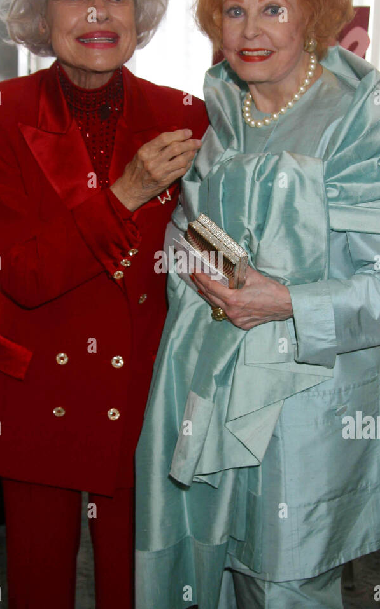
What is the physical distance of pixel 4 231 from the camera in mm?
1317

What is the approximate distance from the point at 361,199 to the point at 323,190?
0.22 feet

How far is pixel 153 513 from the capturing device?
4.27ft

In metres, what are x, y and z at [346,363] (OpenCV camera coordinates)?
(0.26, 0.10, 1.22)

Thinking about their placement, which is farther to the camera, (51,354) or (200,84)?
(200,84)

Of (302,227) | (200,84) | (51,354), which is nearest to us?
(302,227)

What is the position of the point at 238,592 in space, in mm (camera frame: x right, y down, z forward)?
(87, 518, 1315)

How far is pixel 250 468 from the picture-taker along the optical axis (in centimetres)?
125

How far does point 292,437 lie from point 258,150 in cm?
48

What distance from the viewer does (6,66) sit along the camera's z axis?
3.53m

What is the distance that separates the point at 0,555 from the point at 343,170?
1879mm

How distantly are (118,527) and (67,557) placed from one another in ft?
0.40

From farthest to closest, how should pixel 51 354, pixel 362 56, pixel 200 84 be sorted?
1. pixel 200 84
2. pixel 362 56
3. pixel 51 354

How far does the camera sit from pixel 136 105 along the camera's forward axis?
55.0 inches

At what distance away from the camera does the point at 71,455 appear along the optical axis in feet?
4.58

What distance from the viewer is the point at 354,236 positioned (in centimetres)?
116

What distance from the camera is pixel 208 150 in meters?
1.27

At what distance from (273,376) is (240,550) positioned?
0.33 meters

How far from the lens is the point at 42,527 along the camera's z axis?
145 centimetres

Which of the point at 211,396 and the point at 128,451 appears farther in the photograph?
the point at 128,451

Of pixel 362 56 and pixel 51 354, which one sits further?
pixel 362 56

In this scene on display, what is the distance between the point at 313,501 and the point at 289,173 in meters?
0.54

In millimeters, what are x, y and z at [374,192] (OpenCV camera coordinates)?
(288, -175, 1130)
